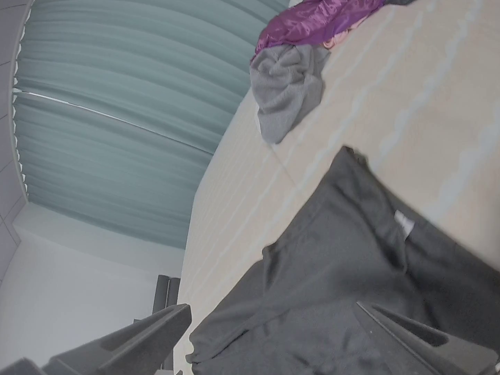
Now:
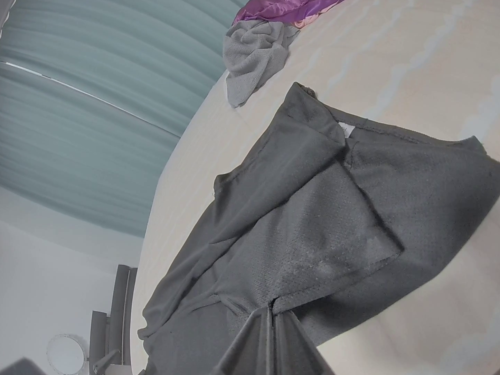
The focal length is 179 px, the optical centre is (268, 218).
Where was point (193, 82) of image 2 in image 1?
[218, 98]
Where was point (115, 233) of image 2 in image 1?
[153, 245]
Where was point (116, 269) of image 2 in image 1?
[156, 279]
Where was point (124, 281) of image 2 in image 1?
[164, 290]
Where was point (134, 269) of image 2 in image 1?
[174, 279]
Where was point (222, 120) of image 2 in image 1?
[257, 155]
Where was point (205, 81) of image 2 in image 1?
[230, 96]
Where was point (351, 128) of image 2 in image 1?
[410, 226]
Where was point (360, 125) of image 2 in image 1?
[420, 225]
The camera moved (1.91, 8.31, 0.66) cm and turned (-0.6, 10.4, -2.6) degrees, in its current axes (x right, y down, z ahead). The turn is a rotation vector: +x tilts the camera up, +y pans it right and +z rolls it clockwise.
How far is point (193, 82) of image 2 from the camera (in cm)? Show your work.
Match in image 1: (218, 98)
Lens distortion: too large to triangulate
Estimated depth ≈ 115.4 cm
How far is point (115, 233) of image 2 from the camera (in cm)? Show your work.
Match in image 1: (153, 245)
Lens distortion: too large to triangulate
Estimated depth ≈ 196.0 cm
